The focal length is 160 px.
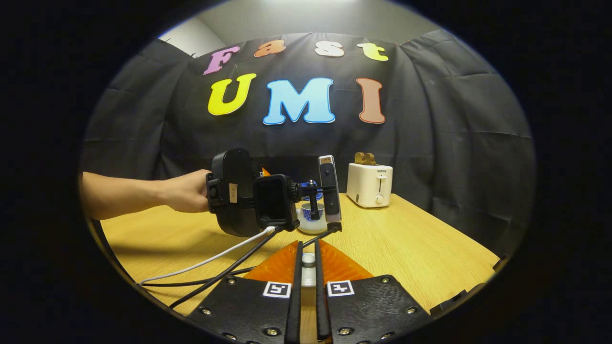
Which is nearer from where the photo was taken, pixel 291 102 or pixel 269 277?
pixel 269 277

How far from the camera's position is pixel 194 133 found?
0.701 m

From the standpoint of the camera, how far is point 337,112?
2.233 ft

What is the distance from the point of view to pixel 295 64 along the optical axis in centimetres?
65.4

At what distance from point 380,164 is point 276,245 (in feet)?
2.151

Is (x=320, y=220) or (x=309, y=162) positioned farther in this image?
(x=309, y=162)

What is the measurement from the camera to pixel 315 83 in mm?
664

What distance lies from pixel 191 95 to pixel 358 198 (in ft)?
3.838

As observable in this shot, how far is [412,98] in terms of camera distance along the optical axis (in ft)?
1.966

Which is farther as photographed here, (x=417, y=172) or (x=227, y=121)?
(x=227, y=121)

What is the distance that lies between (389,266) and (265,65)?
3.632ft

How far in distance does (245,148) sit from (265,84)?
416 mm

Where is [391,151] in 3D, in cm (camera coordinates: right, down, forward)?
(44.1, -14.2, 70.0)

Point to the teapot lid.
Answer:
[308,260]

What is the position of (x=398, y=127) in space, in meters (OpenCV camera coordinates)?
(0.489, -0.295, 0.678)

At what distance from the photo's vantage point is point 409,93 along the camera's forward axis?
1.989ft

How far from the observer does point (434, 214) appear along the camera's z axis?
52.4cm

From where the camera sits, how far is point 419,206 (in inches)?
24.48
